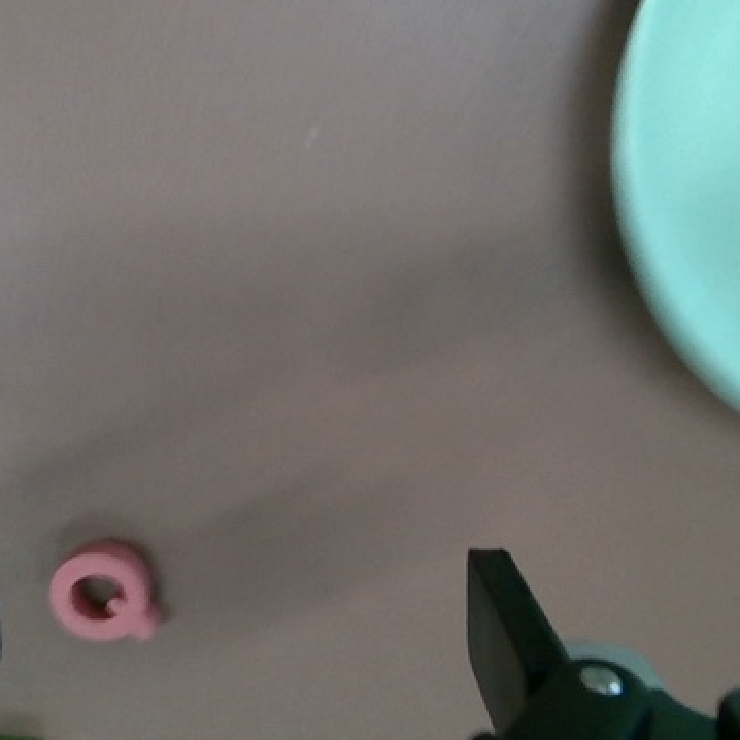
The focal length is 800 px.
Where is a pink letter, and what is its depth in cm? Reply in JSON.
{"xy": [108, 594], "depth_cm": 26.9}
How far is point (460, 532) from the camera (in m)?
0.259
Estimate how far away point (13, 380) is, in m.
0.255
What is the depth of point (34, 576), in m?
0.269
